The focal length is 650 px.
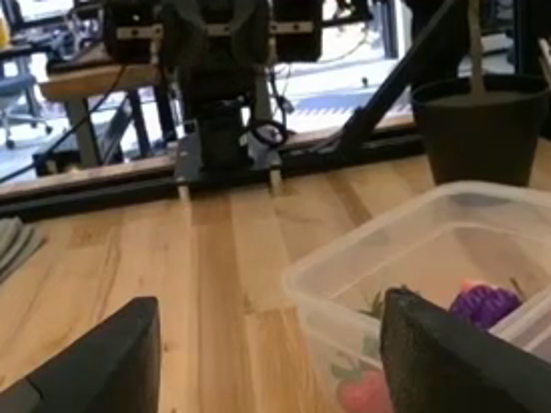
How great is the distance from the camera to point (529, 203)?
40.1 cm

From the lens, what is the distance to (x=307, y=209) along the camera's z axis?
0.662 metres

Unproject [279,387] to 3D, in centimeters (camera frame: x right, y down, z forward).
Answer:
(0.1, 11.0, 39.7)

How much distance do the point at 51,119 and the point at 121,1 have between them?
414.9 cm

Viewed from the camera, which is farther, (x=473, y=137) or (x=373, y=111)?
(x=373, y=111)

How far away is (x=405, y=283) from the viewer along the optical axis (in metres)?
0.409

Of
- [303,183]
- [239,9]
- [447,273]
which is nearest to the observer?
[447,273]

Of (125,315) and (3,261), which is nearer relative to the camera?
(125,315)

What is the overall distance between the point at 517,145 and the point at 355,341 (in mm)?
354

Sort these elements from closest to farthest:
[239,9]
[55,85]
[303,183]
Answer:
1. [239,9]
2. [303,183]
3. [55,85]

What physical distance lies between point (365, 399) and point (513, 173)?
34.4 cm

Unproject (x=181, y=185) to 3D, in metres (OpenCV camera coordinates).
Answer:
(-0.110, -0.024, 0.746)

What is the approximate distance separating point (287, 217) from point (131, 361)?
1.876 feet

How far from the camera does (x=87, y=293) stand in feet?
1.801

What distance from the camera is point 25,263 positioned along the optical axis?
62.9 centimetres

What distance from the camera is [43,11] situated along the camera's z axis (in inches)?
166.82

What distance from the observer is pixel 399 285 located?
404mm

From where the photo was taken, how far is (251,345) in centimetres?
44.4

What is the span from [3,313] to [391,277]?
0.336 metres

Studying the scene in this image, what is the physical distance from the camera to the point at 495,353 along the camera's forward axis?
8.3 centimetres

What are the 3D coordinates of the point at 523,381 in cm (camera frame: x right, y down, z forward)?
(2.7, 1.9, 7.5)

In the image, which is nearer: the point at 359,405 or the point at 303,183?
the point at 359,405

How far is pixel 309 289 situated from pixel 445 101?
324 millimetres
